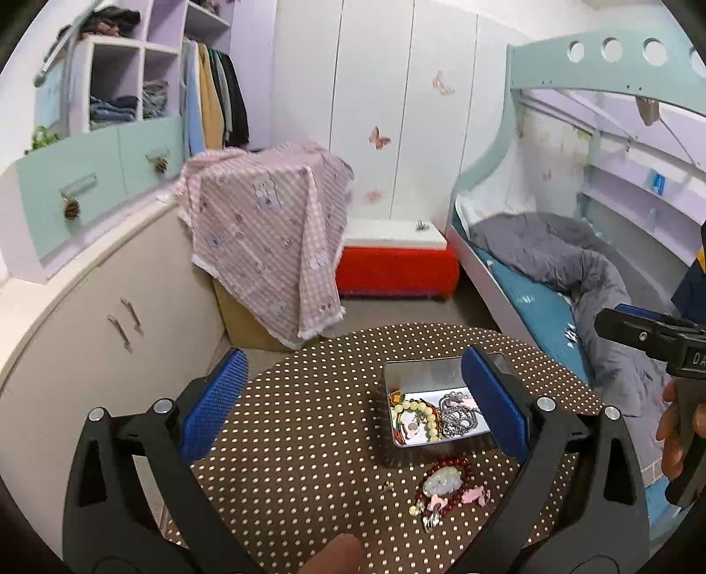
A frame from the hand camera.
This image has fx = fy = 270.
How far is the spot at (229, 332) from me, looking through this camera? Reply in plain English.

It's about 116.4 cm away.

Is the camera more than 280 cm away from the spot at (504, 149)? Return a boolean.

false

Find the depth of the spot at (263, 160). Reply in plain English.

It's about 92.6 cm away.

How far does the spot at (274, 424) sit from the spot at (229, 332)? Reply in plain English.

Somewhere around 104.4 cm.

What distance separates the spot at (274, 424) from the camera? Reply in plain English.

The camera is 25.5 cm from the spot at (274, 424).

